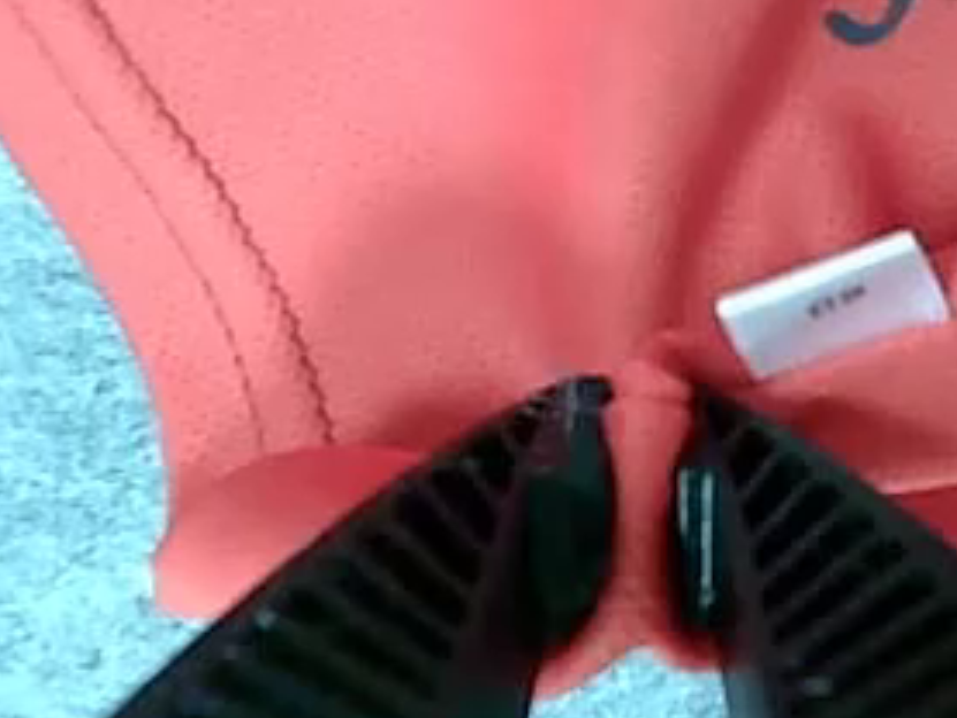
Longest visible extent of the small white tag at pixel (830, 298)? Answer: 2.0 cm.
